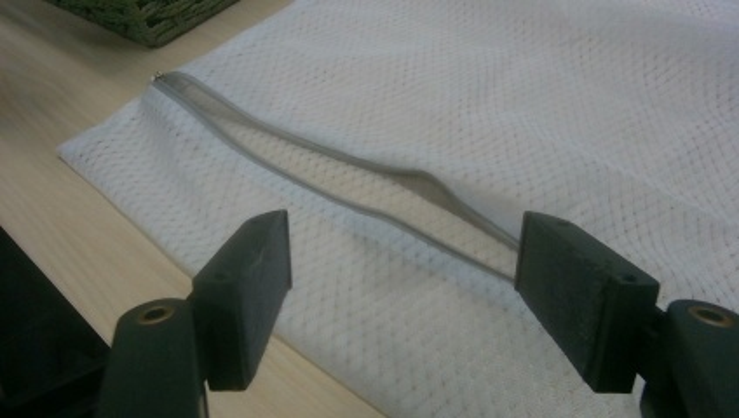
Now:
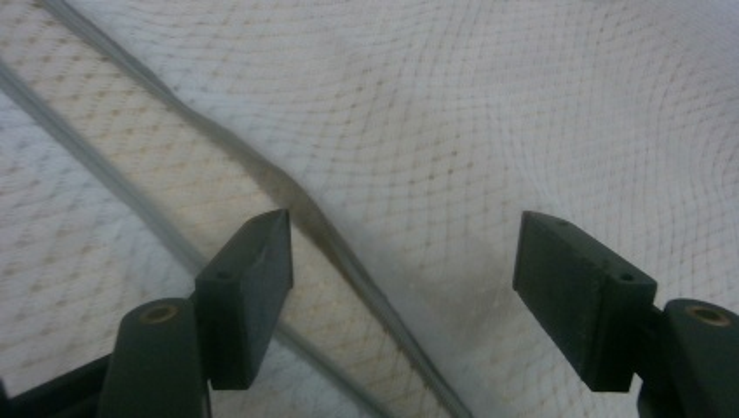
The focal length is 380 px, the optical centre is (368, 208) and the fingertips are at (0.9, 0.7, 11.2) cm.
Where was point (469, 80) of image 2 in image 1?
[502, 108]
